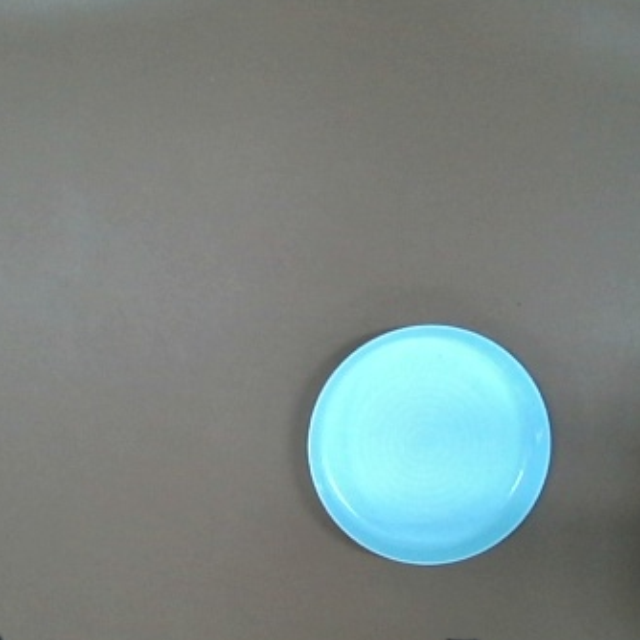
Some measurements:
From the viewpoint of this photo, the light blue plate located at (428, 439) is 23 inches away.
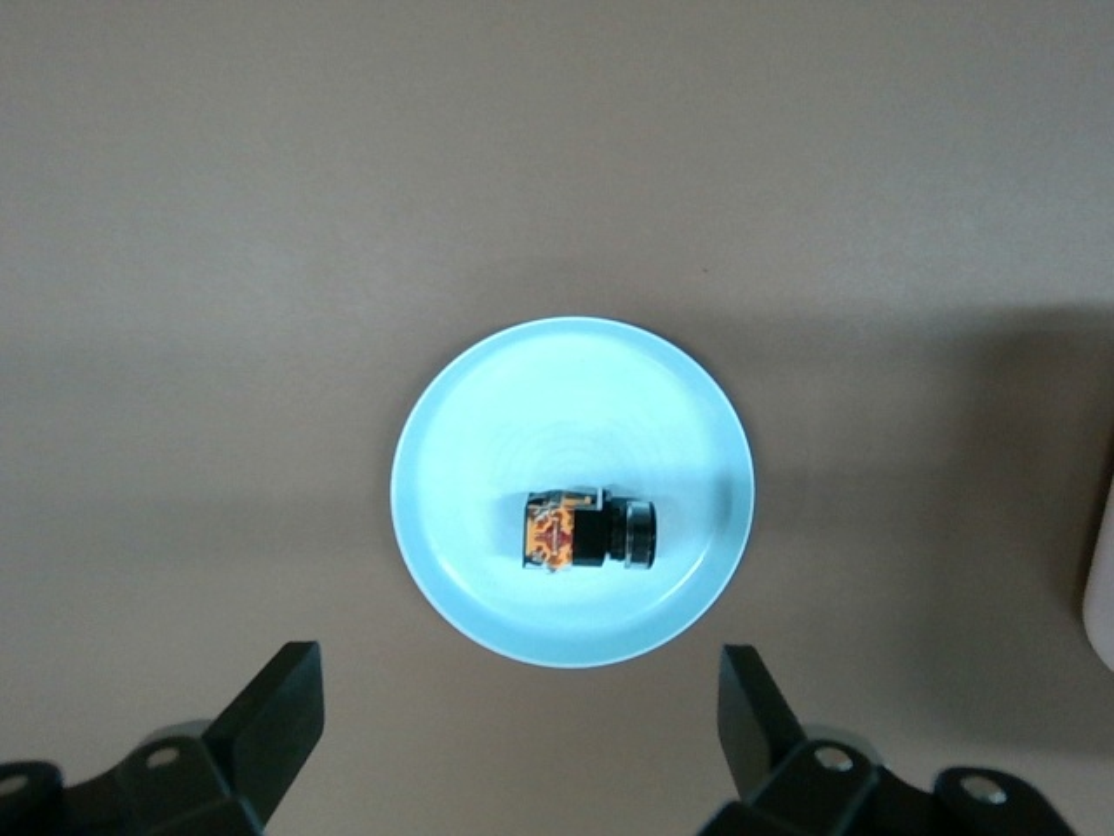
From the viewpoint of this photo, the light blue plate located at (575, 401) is 14 inches away.
